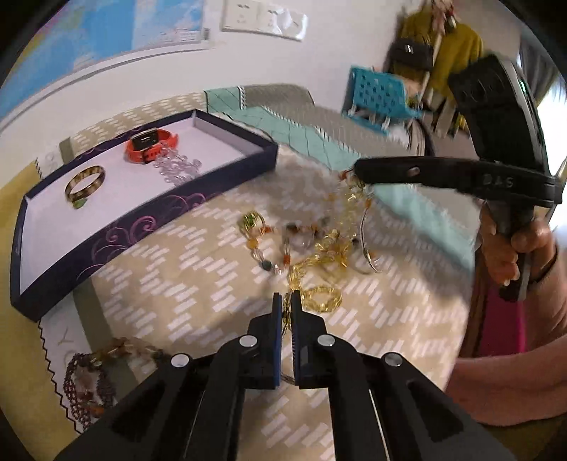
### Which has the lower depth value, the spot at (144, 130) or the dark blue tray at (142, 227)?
The dark blue tray at (142, 227)

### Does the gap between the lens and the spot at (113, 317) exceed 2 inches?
Yes

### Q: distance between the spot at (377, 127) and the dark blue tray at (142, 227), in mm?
Approximately 848 millimeters

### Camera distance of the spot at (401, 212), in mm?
Approximately 227 millimeters

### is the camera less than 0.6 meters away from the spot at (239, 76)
Yes

